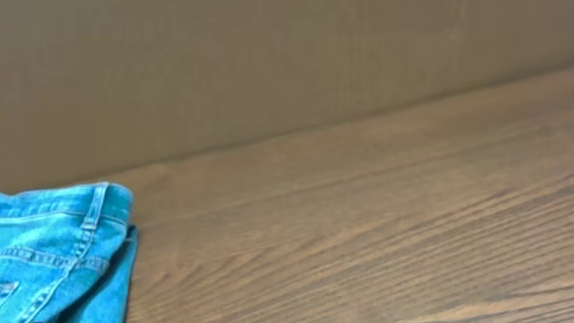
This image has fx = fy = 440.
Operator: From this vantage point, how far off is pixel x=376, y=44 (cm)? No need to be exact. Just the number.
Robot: 60
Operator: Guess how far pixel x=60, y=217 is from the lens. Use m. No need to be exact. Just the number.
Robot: 0.39
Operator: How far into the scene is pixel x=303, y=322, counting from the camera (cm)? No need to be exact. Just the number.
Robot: 32
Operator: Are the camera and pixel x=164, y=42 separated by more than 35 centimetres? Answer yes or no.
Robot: Yes
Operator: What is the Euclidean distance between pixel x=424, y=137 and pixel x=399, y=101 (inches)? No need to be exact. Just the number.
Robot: 4
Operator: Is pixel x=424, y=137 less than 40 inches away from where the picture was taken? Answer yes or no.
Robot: Yes
